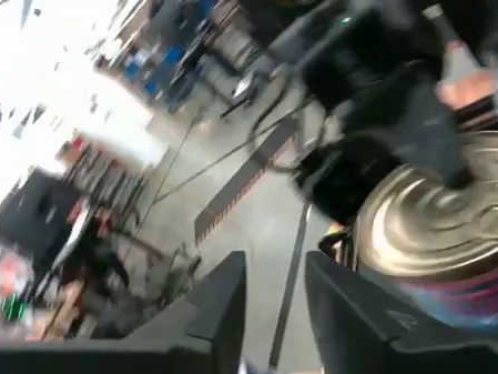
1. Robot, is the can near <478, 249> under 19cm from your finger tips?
Yep
